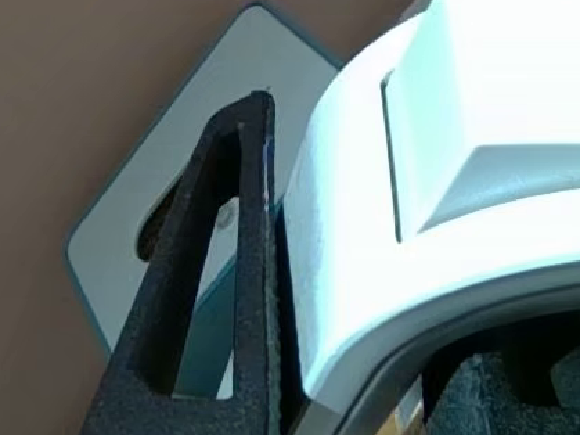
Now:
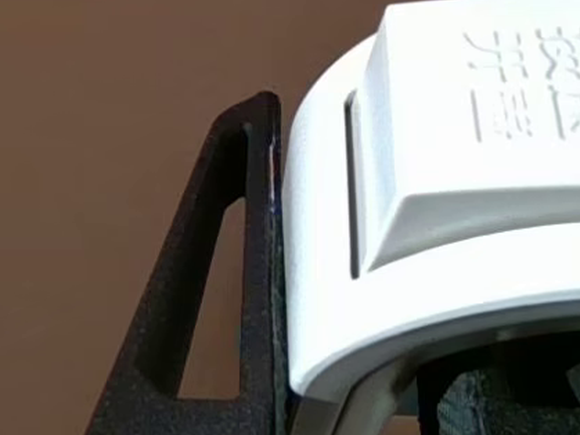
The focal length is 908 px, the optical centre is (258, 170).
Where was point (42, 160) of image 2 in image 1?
out of view
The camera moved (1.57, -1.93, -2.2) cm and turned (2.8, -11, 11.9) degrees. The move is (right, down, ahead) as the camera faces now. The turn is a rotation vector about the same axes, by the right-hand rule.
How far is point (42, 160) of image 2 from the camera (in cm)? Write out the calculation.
In image 1: out of view, so can't triangulate
Estimated depth: about 42.8 cm
